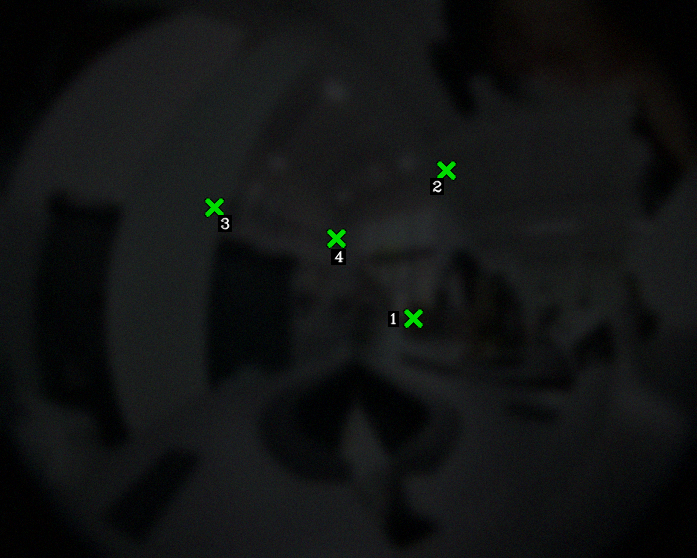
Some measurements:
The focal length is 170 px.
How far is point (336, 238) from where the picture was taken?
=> 6.73 m
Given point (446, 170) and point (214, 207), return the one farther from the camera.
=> point (446, 170)
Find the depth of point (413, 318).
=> 4.32 m
